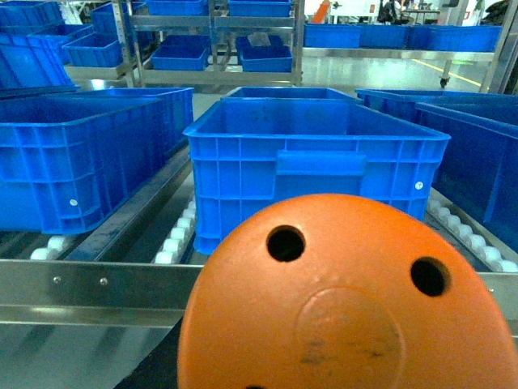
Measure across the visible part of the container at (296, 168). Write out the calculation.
Actual size ≈ 29.7 cm
Edge pixels: (194, 178), (442, 155)
Size in pixels = sqrt((442 - 194)^2 + (178 - 155)^2) = 249 px
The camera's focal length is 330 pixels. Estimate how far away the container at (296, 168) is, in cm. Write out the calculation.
Distance = focal length * actual size / size in pixels = 330 * 29.7 / 249 = 39.4 cm
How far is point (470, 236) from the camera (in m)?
0.508
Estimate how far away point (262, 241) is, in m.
0.079
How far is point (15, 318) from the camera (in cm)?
41.8
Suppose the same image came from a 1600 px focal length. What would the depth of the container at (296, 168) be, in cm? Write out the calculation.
Distance = focal length * actual size / size in pixels = 1600 * 29.7 / 249 = 190.8 cm
